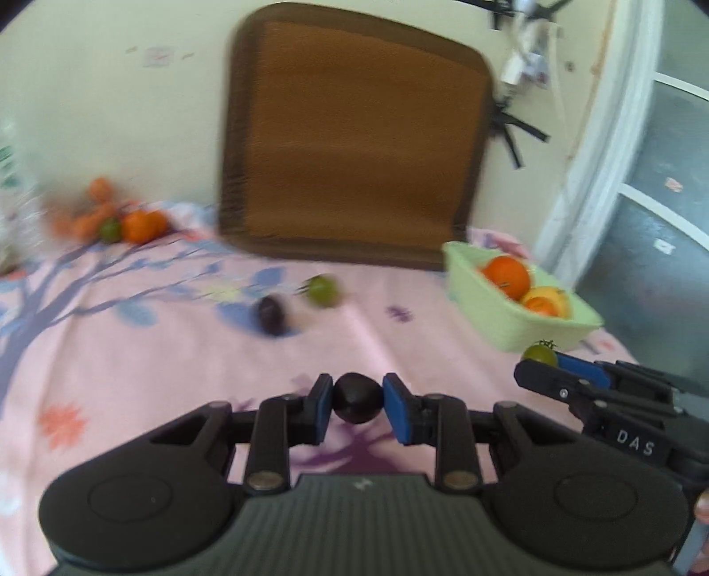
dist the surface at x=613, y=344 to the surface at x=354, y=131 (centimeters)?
50.4 cm
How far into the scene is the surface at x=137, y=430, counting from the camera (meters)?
0.138 m
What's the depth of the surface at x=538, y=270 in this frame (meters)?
0.429 m
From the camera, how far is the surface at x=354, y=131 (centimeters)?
38.9 cm
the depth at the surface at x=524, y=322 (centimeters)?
27.5 cm
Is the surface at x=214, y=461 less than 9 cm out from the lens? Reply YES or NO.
YES
